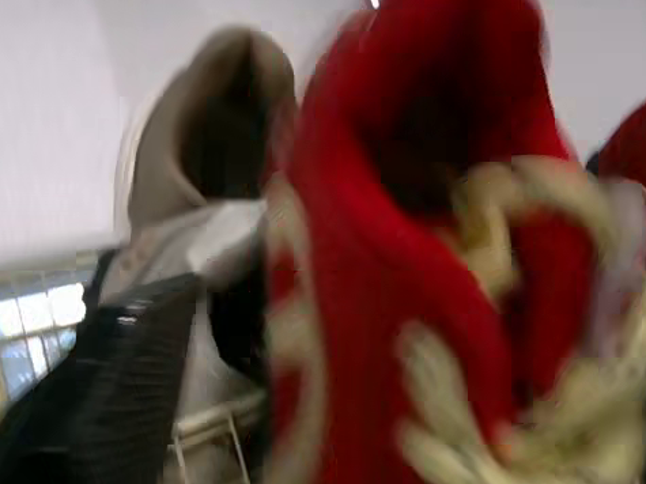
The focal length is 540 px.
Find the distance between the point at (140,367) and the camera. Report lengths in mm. That's 74 millimeters.
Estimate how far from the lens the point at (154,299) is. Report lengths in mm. 84 millimeters or so.
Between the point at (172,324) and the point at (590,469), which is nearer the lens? The point at (590,469).
